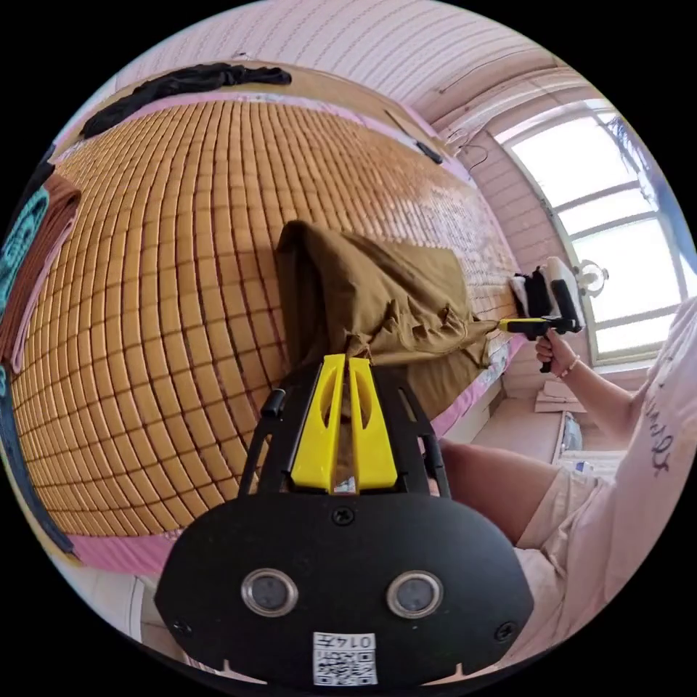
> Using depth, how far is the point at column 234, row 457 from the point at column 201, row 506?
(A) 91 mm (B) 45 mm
(A) 91 mm
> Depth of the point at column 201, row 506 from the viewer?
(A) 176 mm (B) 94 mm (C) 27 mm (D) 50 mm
(A) 176 mm
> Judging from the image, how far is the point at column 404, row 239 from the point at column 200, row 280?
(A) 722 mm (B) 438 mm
(B) 438 mm
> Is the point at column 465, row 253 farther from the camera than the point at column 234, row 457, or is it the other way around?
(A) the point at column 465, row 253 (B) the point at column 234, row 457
(A) the point at column 465, row 253
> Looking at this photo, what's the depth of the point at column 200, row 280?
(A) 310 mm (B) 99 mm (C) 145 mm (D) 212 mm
(D) 212 mm
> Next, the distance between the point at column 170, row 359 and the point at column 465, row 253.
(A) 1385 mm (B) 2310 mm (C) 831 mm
(C) 831 mm
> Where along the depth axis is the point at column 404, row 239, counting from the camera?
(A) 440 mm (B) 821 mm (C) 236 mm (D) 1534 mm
(A) 440 mm
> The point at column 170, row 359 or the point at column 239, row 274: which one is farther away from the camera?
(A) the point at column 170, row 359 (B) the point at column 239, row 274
(B) the point at column 239, row 274
